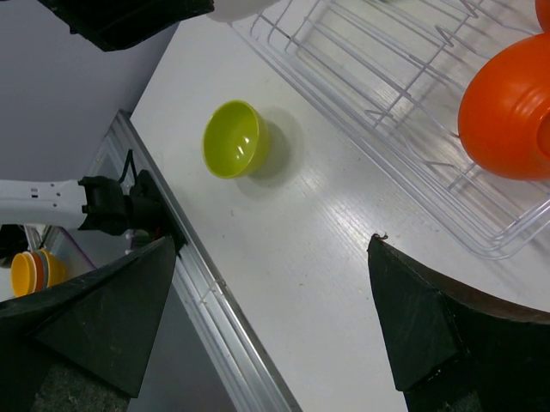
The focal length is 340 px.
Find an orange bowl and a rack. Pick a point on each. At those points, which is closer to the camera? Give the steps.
Orange bowl: at (504, 105), depth ≈ 23.4 cm
Rack: at (387, 68), depth ≈ 40.5 cm
Compare the depths: 23.4 < 40.5
Closer to the camera: orange bowl
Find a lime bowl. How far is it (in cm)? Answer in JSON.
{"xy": [235, 139], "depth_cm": 51.8}
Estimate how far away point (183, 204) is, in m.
0.616
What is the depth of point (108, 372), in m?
0.094
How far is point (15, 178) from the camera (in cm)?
75.5
